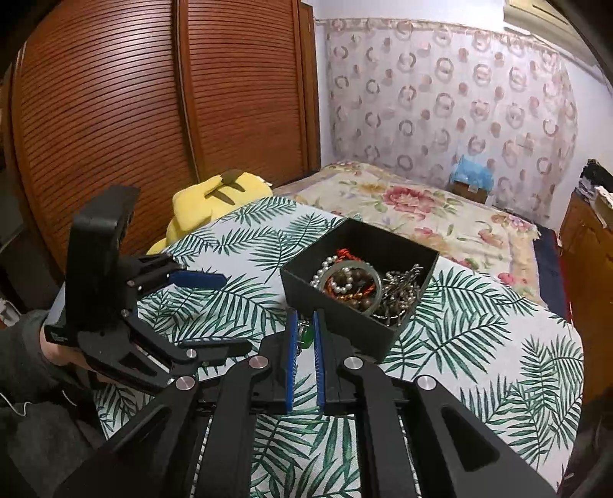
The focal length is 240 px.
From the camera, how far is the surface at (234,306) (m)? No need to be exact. ~0.27 m
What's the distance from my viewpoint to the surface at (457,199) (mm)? ~1085 mm
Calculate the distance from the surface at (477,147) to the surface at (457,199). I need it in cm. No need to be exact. ~84 cm
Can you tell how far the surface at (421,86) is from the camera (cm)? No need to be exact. ~137 cm
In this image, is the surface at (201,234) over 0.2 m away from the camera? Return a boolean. True
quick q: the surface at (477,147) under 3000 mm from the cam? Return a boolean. True
